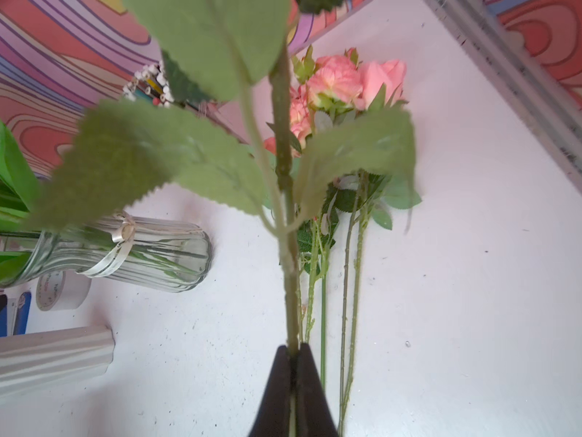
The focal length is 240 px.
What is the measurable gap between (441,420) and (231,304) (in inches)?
11.13

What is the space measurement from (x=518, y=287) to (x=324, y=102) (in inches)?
10.69

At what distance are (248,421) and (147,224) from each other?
0.274m

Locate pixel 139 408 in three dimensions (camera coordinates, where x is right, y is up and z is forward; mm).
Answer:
(-243, -284, 398)

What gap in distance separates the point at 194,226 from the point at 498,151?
0.421 metres

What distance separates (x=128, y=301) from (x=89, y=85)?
36.6 cm

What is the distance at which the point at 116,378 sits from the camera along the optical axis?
0.433 meters

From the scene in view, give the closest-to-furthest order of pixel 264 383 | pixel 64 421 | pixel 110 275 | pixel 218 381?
pixel 110 275, pixel 264 383, pixel 218 381, pixel 64 421

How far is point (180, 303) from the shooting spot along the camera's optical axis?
0.414 metres

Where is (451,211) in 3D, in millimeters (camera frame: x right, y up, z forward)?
(188, 8, 282)

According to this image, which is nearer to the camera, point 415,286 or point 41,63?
point 415,286

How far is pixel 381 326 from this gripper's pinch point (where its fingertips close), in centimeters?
22.5

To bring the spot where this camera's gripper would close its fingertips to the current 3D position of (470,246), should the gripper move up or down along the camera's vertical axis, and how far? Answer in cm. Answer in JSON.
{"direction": "up", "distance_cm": 2.1}

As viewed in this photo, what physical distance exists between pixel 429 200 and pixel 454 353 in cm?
15.7

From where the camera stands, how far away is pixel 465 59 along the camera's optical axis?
31.7cm

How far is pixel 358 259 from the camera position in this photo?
0.997ft

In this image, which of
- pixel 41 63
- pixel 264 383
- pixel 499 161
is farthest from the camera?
pixel 41 63

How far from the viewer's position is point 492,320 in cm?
24.4

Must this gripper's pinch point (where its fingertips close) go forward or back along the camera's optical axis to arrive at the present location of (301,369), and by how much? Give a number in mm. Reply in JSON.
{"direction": "back", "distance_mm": 17}

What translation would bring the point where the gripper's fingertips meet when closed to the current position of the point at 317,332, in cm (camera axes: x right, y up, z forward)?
(3.1, -8.5, 21.6)

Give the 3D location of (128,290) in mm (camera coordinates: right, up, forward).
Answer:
(-308, -127, 473)

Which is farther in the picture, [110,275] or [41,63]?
[41,63]

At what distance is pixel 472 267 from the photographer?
0.261 m

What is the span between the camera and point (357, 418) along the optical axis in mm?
272

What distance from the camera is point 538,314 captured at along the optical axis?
0.231m

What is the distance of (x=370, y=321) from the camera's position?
29.0 centimetres
